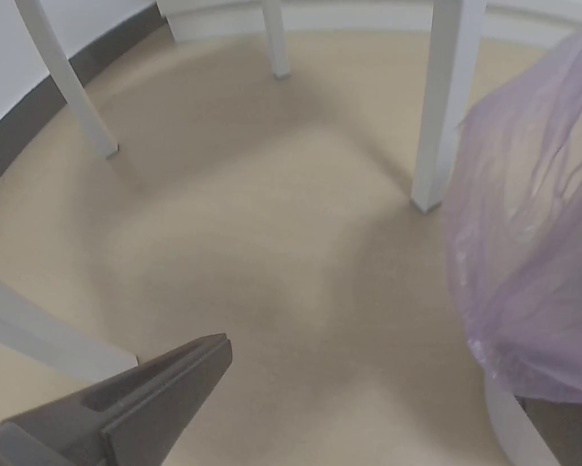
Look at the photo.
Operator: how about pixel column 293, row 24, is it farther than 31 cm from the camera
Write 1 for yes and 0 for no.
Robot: 1
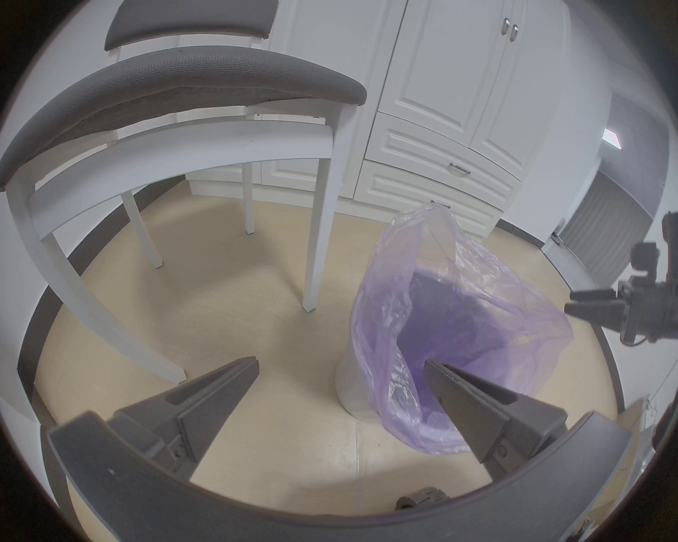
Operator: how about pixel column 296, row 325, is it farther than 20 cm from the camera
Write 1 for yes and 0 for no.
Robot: 1
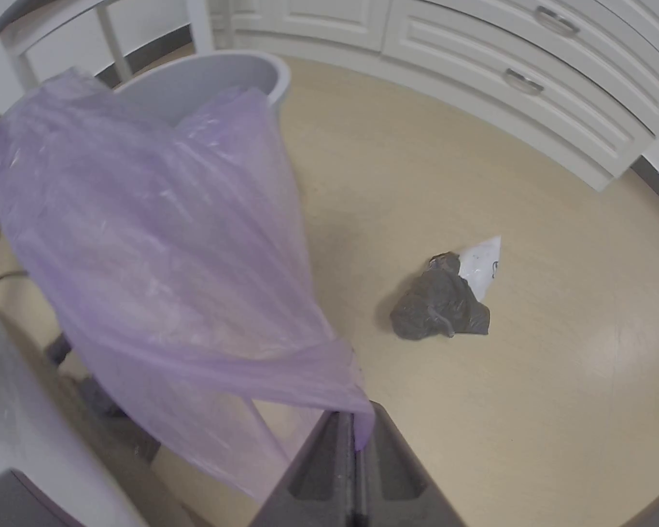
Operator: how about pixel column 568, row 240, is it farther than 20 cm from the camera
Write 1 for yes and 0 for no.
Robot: 1
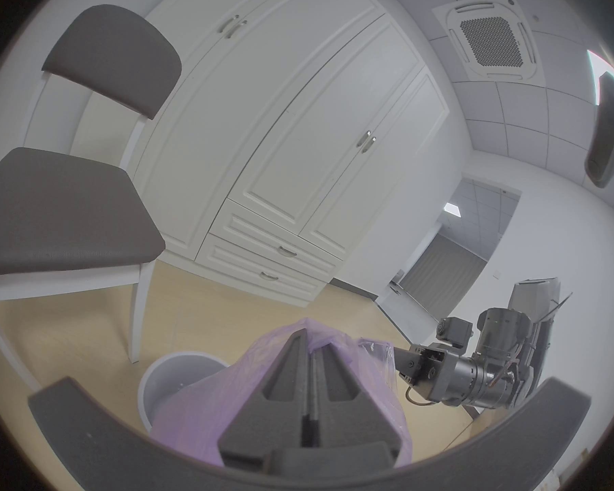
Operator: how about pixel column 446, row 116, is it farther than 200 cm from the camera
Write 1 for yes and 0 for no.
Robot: 0
